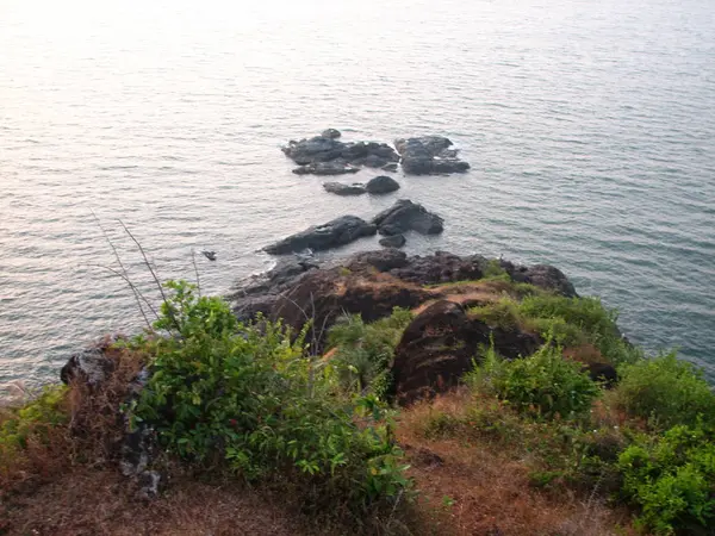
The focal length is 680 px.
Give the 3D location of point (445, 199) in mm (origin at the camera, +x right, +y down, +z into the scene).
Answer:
(6278, -4911, 49031)

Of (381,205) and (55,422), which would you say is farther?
(381,205)

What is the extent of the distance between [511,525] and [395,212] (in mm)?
35691

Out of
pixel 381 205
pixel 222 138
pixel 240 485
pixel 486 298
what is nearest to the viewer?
pixel 240 485

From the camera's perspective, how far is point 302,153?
185ft

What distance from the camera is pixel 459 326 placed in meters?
18.2

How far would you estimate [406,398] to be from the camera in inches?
639

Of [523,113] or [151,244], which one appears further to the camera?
[523,113]

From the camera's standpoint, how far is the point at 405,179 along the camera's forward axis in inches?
2080

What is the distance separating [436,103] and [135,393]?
66.5 m

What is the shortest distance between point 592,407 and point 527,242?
1164 inches

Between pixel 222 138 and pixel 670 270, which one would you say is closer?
pixel 670 270

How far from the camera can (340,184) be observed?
166 ft

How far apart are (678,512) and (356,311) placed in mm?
17971

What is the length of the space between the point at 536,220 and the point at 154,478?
132 ft

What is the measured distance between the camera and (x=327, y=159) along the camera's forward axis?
5541 cm

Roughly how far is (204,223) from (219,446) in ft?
120

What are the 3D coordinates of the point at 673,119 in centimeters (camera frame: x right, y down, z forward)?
(2954, -1385, 6388)

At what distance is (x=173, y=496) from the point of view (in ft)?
28.2

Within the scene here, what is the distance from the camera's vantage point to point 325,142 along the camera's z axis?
187 feet

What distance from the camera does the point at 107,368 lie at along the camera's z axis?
954 cm

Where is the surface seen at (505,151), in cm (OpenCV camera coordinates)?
(1246, -976, 5747)

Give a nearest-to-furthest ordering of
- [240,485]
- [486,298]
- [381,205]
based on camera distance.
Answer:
[240,485]
[486,298]
[381,205]
